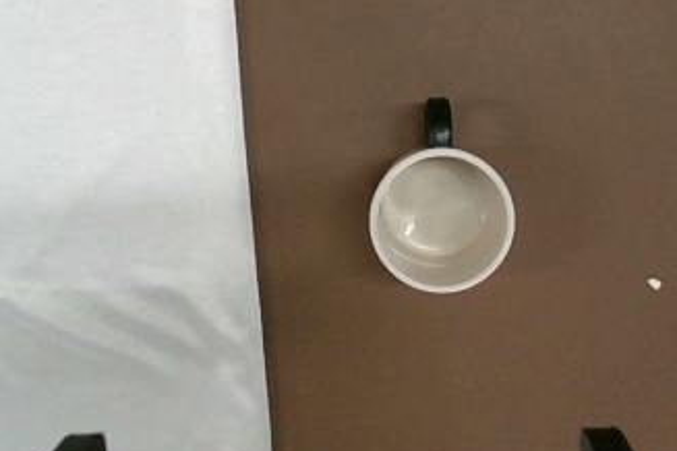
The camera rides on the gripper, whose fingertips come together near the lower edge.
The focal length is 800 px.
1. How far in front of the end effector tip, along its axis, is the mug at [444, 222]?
Roughly 442 millimeters
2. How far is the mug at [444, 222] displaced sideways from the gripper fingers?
48 millimeters right
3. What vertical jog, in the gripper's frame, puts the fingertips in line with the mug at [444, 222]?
45 millimeters down
